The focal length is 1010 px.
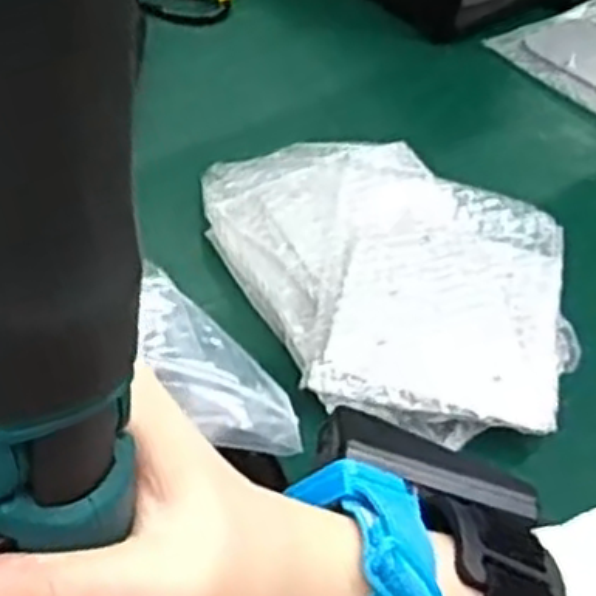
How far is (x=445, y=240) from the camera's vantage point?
65.8 cm

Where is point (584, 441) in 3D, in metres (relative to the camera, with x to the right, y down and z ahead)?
(0.161, 0.083, 0.589)

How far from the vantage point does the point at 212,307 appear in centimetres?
64.7

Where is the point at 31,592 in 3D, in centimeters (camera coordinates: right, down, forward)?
(-4.7, 5.2, 17.4)

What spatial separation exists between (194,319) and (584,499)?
11.16 inches

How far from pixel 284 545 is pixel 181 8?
74.3 cm

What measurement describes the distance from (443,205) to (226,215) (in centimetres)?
14.2

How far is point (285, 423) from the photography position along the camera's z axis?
407 mm

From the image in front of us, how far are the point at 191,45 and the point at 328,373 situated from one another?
425mm

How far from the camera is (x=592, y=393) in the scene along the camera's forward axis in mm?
610

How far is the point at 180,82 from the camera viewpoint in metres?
0.860

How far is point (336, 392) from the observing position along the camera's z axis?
1.831ft

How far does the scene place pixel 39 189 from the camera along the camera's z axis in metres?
0.139

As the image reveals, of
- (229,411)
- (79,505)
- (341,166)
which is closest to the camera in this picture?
(79,505)

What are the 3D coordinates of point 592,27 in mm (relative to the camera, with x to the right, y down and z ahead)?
(263, -244, 958)

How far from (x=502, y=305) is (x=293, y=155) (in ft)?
0.635

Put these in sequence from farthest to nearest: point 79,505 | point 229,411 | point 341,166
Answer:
point 341,166 → point 229,411 → point 79,505

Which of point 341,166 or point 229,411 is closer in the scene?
point 229,411

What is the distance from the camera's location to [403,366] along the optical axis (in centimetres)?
57.1

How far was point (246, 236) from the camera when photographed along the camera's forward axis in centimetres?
64.6

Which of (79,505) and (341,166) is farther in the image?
(341,166)

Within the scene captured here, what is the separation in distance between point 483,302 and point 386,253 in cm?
6.6

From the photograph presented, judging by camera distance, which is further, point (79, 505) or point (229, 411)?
point (229, 411)
